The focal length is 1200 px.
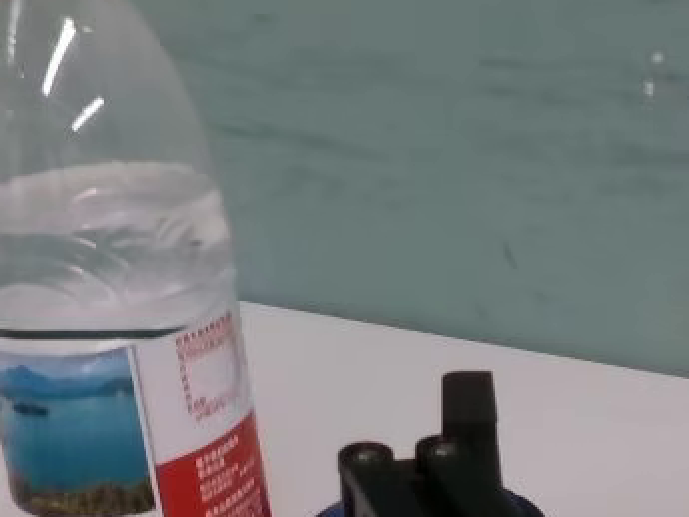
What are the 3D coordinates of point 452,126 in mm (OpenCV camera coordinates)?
(52, -64, 578)

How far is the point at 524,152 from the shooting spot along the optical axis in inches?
21.85

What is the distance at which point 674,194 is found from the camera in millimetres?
511

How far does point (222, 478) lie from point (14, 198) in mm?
84

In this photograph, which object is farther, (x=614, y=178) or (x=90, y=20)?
(x=614, y=178)

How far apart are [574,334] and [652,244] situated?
65mm

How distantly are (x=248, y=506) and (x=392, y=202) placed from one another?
0.320 m

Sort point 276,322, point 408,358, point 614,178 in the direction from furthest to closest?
1. point 276,322
2. point 408,358
3. point 614,178

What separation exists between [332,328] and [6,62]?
14.91 inches

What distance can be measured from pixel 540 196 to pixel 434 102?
2.80 inches

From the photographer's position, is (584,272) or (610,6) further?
(584,272)

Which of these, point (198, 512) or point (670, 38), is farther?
point (670, 38)

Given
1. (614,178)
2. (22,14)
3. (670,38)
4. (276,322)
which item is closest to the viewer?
(22,14)

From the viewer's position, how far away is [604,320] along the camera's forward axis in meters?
0.554

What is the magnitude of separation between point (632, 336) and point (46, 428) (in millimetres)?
326

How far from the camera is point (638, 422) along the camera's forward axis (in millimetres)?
494

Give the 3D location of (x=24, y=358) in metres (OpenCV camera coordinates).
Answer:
(-0.073, 0.023, 0.286)

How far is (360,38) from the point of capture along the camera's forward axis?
0.599m

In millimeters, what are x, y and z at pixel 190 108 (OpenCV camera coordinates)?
(-38, -38, 305)

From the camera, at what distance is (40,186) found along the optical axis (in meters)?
0.280

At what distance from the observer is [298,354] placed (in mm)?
618

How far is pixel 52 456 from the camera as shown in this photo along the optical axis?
291 millimetres

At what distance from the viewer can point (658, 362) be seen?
54.1 cm
